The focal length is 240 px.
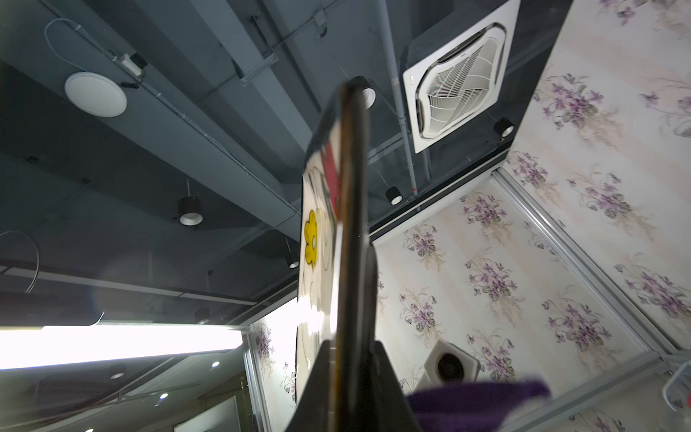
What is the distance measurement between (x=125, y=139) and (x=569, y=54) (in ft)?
9.13

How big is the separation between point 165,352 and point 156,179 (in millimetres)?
2362

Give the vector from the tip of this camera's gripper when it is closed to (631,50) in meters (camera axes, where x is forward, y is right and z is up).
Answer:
(0.269, 0.428, 0.281)

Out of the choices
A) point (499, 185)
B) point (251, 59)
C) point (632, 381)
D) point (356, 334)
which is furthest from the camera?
point (251, 59)

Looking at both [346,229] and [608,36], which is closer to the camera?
[346,229]

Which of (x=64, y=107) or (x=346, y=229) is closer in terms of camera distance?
(x=346, y=229)

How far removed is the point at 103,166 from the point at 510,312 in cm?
302.3

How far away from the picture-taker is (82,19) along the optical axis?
1.25m

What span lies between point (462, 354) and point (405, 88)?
1977 millimetres

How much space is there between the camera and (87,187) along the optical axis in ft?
7.14

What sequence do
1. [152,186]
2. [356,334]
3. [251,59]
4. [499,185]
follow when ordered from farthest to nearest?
1. [152,186]
2. [251,59]
3. [499,185]
4. [356,334]

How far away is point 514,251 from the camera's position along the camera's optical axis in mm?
731

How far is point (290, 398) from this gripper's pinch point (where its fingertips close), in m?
0.85

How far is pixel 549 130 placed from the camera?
1.833ft

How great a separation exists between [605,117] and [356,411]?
24.98 inches

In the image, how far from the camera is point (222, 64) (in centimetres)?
194.0

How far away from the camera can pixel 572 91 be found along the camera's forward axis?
0.47m

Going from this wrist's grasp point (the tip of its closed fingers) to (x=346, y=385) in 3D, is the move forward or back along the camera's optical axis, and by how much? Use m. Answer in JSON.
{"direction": "back", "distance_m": 0.021}

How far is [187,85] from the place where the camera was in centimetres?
195.2

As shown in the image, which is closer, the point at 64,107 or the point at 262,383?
the point at 262,383

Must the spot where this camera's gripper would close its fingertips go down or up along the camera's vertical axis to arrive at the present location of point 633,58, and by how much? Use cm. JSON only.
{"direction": "up", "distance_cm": 27.2}

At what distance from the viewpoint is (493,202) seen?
798 mm

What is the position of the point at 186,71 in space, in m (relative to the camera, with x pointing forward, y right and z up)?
(1.887, -1.260, 1.042)

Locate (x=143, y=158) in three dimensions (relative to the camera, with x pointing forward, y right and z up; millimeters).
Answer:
(2187, -1851, 471)

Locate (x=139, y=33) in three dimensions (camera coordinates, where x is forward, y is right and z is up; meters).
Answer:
(1.628, -1.405, 1.136)

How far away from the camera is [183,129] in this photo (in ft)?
5.52

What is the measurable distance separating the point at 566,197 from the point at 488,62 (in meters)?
1.85
